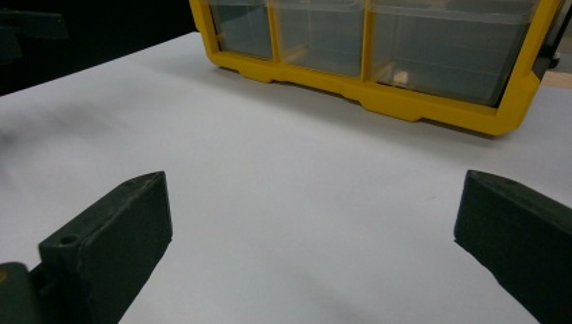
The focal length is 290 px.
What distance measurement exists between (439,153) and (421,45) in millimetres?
93

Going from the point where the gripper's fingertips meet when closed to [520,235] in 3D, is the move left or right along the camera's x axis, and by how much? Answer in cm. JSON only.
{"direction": "right", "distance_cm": 4.7}

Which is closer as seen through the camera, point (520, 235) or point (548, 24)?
point (520, 235)

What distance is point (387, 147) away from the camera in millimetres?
248

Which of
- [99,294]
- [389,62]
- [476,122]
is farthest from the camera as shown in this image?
[389,62]

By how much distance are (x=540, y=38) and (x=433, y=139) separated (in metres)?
0.094

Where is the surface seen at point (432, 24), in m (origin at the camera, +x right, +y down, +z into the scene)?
(0.118, -0.109, 0.233)

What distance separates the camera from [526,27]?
0.629 ft

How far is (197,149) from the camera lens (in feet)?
0.921

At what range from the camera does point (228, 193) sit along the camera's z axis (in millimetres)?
227

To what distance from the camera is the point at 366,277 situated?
6.31 inches

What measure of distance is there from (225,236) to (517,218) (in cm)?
16.1

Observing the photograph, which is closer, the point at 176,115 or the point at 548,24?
the point at 548,24

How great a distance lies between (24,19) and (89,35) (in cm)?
73.7

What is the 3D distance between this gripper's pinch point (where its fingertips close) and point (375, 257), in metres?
0.087

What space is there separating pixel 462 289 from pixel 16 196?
1.126ft

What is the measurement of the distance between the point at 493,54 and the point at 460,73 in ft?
0.085

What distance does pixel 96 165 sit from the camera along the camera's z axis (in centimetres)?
27.9

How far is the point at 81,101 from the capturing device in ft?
1.331

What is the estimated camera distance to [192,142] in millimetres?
290

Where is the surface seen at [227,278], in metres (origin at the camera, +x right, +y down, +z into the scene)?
(-0.034, 0.068, 0.170)

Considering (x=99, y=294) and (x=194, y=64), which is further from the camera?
(x=194, y=64)

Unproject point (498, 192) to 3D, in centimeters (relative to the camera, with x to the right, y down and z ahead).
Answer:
(5.5, 0.8, 7.5)

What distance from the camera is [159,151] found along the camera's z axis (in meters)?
0.284

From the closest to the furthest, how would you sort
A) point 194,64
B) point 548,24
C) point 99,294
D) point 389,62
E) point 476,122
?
1. point 99,294
2. point 548,24
3. point 476,122
4. point 389,62
5. point 194,64

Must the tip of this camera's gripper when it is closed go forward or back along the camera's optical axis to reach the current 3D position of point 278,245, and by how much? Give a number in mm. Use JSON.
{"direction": "forward", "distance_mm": 72}

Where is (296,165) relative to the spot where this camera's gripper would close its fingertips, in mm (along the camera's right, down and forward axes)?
(0, -3, 132)
